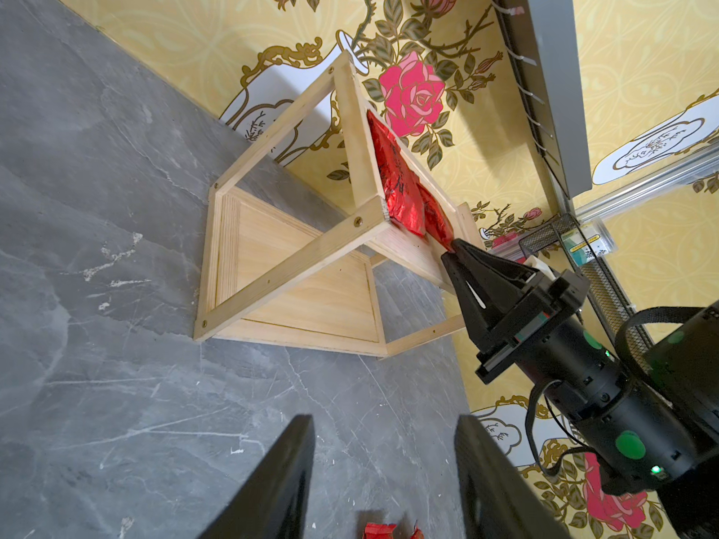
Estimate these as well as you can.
Operator: I'm checking: point (x=326, y=437) further than 60 cm from the camera?
A. No B. Yes
Robot: A.
Operator: depth from camera for point (x=469, y=445)
A. 3.5 cm B. 36.6 cm C. 16.8 cm D. 7.7 cm
Robot: D.
Operator: From the camera, how far is point (x=513, y=144)?
A. 95.8 cm B. 34.0 cm C. 57.1 cm D. 20.3 cm
Robot: C.
Operator: Of point (x=409, y=45) and point (x=258, y=508), which has the smaller depth?
A. point (x=258, y=508) B. point (x=409, y=45)
Robot: A.
Operator: Camera-to-point (x=367, y=432) range?
A. 23.7 cm B. 79.2 cm C. 43.4 cm D. 144.7 cm
Robot: C.
Operator: In the actual world, point (x=258, y=508) is how far from point (x=326, y=437)?
A. 3.4 cm B. 15.8 cm C. 7.3 cm D. 34.2 cm
Robot: D.
